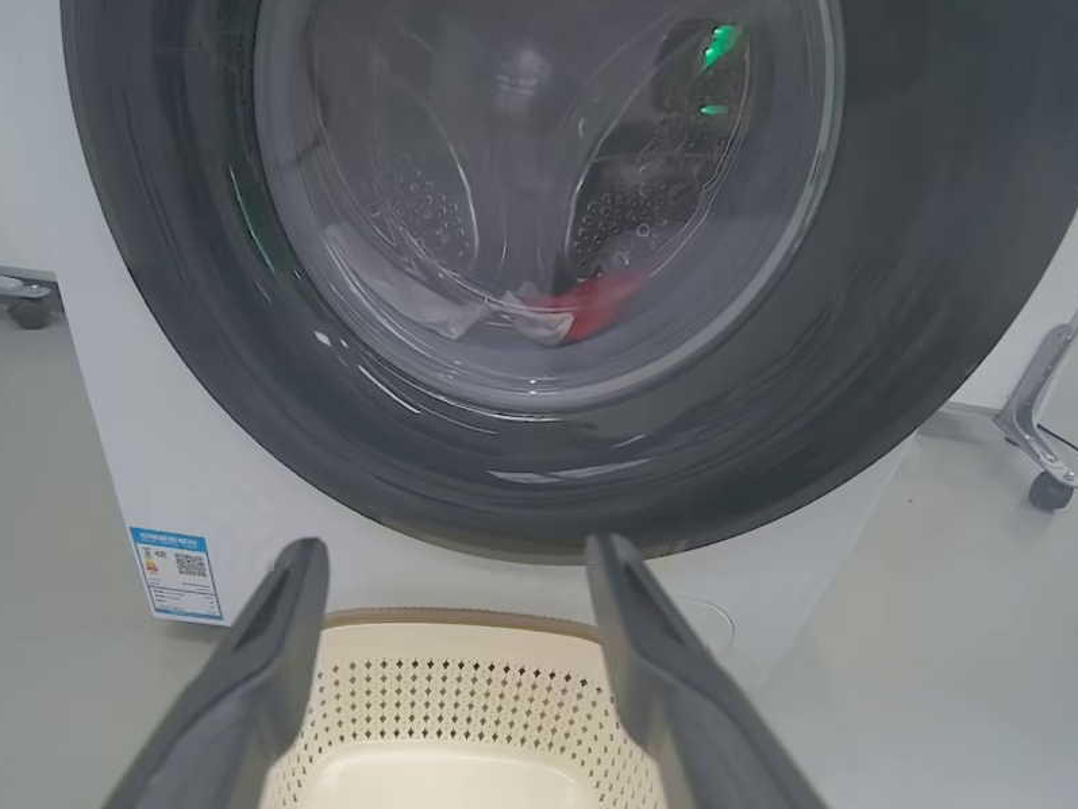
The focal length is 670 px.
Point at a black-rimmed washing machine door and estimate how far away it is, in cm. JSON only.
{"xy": [934, 304], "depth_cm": 28.2}
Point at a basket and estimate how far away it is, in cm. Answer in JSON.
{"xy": [462, 696], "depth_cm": 47.3}
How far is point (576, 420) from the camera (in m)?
0.376
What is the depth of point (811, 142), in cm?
30.0
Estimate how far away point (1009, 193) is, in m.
0.252
